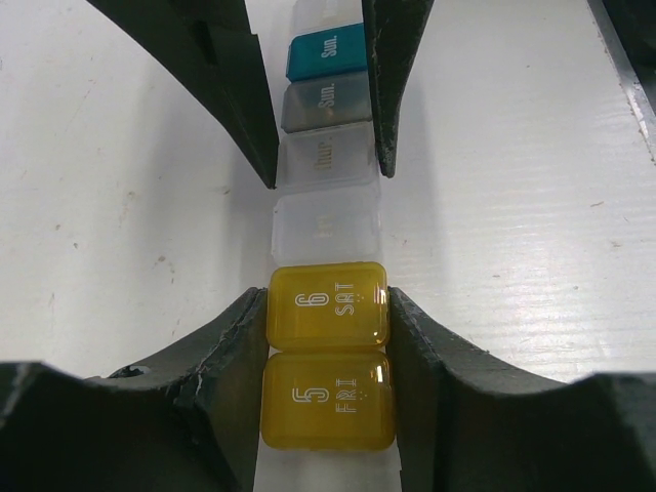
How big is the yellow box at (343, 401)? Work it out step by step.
Actual size ~ 4.0 cm
Endpoints: (262, 401), (393, 401)
Apparent size = 393 - 262 = 131 px
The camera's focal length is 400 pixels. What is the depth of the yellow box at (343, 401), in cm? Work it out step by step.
Distance = focal length * actual size / apparent size = 400 * 4.0 / 131 = 12.2 cm
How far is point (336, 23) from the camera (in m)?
0.194
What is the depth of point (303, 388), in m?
0.123
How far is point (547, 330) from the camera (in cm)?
14.4
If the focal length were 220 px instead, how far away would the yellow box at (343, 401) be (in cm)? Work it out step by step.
Distance = focal length * actual size / apparent size = 220 * 4.0 / 131 = 6.7 cm
